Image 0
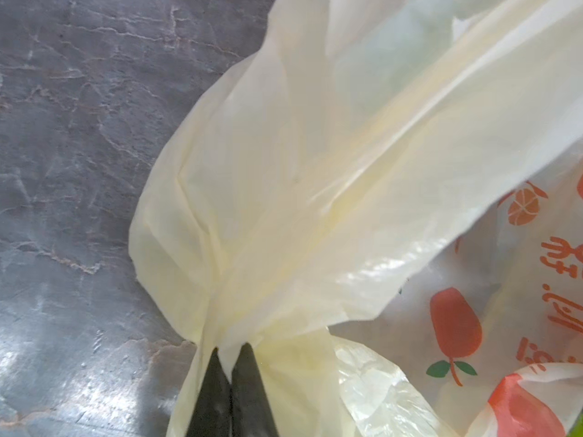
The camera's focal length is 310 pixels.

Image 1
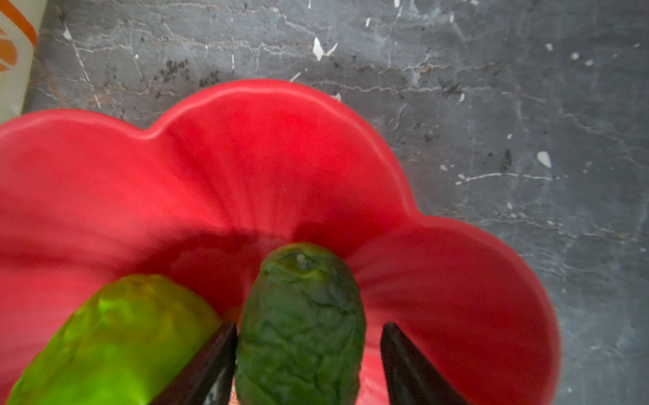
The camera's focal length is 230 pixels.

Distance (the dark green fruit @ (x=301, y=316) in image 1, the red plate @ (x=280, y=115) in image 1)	63 millimetres
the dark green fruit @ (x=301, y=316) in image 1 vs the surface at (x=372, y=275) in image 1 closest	the dark green fruit @ (x=301, y=316) in image 1
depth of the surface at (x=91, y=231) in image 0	133 millimetres
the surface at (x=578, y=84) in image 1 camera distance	121 millimetres
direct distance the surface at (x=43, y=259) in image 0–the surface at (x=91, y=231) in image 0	23 millimetres
